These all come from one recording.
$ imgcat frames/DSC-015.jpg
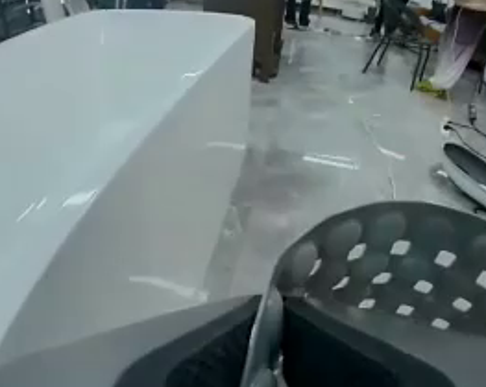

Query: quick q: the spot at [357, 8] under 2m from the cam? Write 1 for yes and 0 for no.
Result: 0
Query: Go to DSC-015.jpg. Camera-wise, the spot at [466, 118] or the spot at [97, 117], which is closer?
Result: Comparing how far the spot at [466, 118] and the spot at [97, 117] are from the camera, the nearer is the spot at [97, 117].
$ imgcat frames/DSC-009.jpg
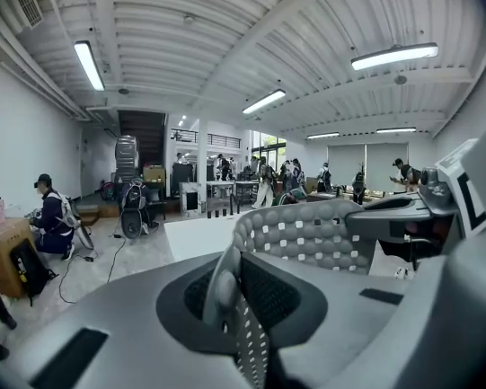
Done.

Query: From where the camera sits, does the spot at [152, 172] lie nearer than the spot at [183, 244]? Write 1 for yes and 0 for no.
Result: 0
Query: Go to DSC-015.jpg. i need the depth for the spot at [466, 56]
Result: Measured from the camera, the spot at [466, 56] is 1.57m away.
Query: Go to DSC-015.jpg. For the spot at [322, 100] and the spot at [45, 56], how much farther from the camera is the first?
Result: The front-to-back separation from the spot at [45, 56] back to the spot at [322, 100] is 0.91m.
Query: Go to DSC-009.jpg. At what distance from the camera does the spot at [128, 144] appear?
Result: In camera coordinates, the spot at [128, 144] has a depth of 2.63m.
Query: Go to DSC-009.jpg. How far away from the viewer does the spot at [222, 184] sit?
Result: The spot at [222, 184] appears at a camera distance of 3.78m.
